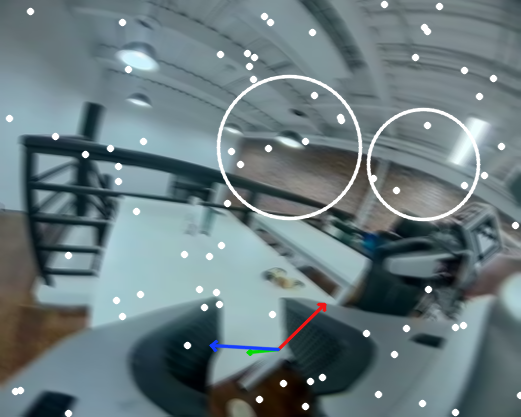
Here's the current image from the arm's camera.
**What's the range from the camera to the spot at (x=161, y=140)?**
Roughly 460.9 cm

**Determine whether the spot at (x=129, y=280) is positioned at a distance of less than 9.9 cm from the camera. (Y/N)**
N

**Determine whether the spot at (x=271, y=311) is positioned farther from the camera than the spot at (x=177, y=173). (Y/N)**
N

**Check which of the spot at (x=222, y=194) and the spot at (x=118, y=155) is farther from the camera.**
The spot at (x=222, y=194)

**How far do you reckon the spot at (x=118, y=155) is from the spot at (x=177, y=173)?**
Roughly 32.2 cm

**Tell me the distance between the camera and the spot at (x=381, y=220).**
Roughly 293.2 cm

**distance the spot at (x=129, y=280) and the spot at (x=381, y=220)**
Roughly 392.7 cm

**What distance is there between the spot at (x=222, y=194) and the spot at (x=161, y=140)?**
Roughly 353.7 cm

